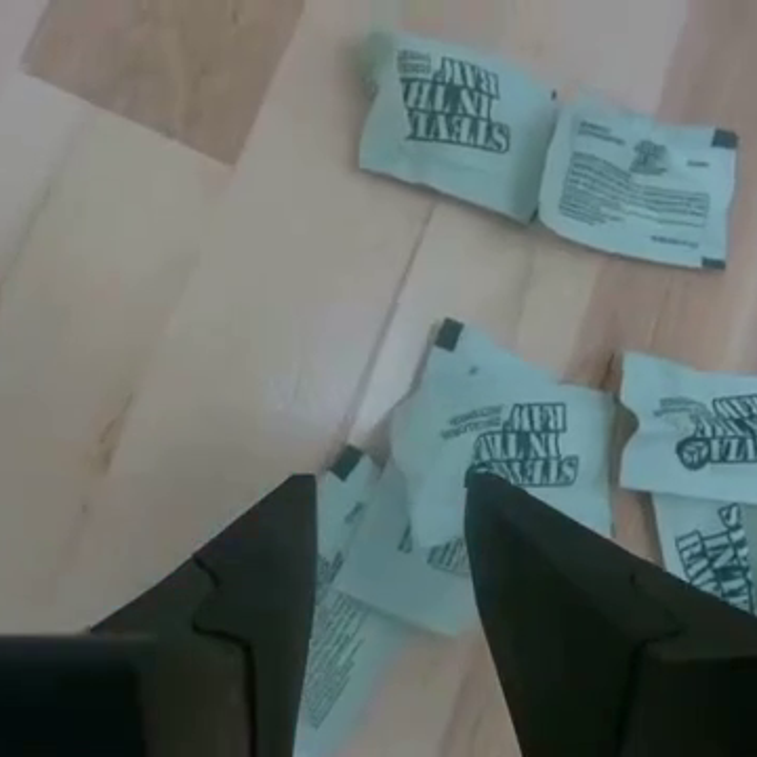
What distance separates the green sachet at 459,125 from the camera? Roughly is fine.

around 151 mm

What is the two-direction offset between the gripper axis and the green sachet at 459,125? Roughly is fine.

right 18 mm; up 56 mm

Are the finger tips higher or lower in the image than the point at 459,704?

higher

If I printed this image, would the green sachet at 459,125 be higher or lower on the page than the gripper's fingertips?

higher

